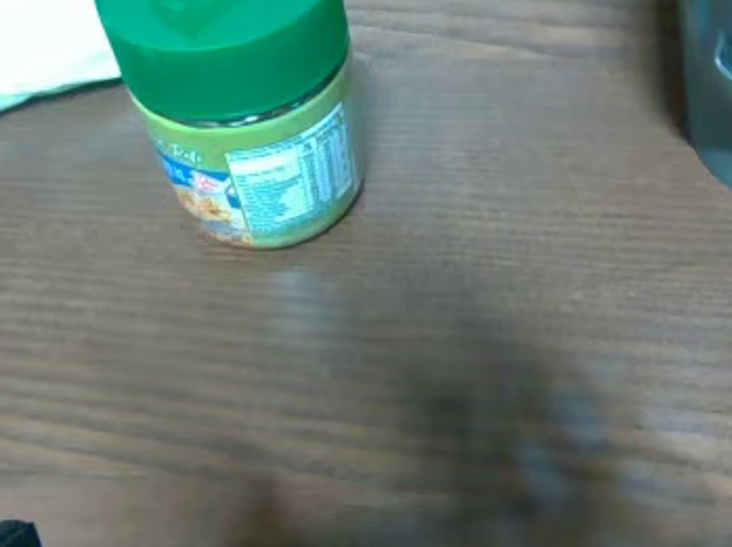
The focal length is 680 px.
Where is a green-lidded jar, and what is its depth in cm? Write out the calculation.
Location: (223, 13)
Edge pixels: (136, 101), (351, 82)
Apparent span = √((351 - 136)² + (101 - 82)²) = 216 px
True span ≈ 6.1 cm
Distance from the camera = focal length × true span / apparent span = 680 × 6.1 / 216 = 19.2 cm
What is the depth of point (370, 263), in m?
0.231
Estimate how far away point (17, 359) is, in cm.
22.0
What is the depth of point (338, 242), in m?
0.236
